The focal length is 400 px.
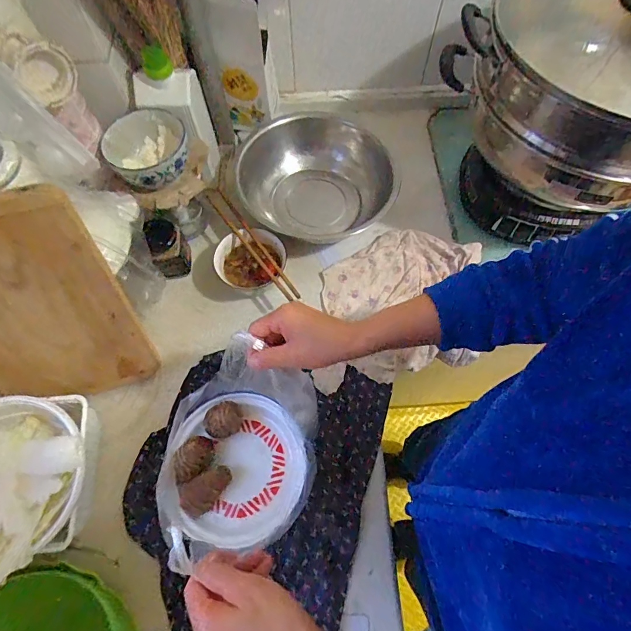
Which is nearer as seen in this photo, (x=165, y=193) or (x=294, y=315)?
(x=294, y=315)

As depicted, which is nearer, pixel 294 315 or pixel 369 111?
pixel 294 315

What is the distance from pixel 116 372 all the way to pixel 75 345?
69mm

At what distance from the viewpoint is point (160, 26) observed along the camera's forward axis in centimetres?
56.8

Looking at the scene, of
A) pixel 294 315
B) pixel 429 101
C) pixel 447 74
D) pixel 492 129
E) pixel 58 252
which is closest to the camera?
pixel 294 315

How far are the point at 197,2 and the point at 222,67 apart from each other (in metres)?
0.10

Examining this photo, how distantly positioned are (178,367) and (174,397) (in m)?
0.04

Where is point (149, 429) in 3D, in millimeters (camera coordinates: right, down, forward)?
(-239, 164, 582)

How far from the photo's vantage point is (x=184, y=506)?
0.43 meters

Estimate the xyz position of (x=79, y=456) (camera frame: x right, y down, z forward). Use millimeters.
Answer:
(-255, 152, 439)

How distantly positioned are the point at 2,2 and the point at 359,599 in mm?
746

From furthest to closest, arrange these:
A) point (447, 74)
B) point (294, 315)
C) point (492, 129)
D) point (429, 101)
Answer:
point (429, 101) > point (447, 74) > point (492, 129) > point (294, 315)

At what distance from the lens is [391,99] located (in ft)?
2.67

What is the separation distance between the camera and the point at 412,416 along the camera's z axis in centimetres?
133.9

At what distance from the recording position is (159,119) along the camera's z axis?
0.57 metres

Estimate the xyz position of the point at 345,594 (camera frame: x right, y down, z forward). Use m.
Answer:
(0.036, 0.338, 0.489)

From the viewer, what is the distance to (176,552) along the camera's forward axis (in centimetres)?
32.8

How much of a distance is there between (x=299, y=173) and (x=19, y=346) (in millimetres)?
517

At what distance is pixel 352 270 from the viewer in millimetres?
676

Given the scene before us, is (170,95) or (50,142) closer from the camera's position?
(50,142)

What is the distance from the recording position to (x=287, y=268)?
664 millimetres

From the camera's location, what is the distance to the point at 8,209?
1.283ft

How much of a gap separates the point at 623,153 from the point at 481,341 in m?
0.29
